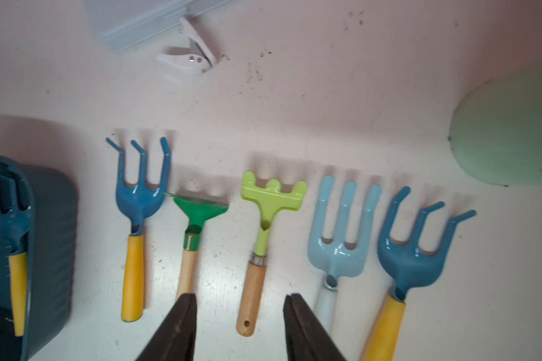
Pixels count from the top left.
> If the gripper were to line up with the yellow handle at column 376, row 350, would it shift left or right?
right
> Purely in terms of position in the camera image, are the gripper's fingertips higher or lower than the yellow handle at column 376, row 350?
higher
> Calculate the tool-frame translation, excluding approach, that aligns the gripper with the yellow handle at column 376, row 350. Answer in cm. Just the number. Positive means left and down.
-14.6, 16.9
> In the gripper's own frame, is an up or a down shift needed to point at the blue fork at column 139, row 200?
down
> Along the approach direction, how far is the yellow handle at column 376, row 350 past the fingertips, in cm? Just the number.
7.2
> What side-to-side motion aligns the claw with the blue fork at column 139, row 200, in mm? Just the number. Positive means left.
136
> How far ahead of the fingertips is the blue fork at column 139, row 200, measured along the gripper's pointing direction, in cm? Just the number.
16.8
